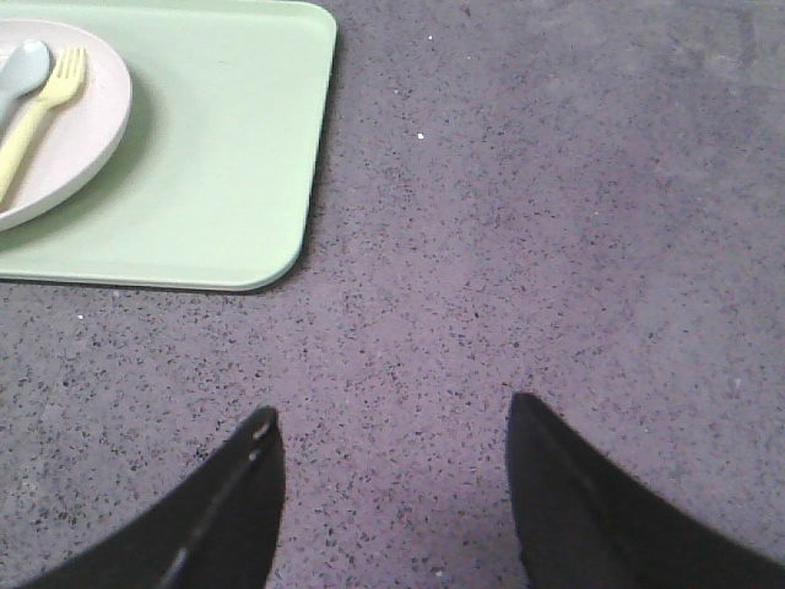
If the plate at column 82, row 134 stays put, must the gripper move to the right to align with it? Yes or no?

no

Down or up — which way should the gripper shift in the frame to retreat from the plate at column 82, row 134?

down

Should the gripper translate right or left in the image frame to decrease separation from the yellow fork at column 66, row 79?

left

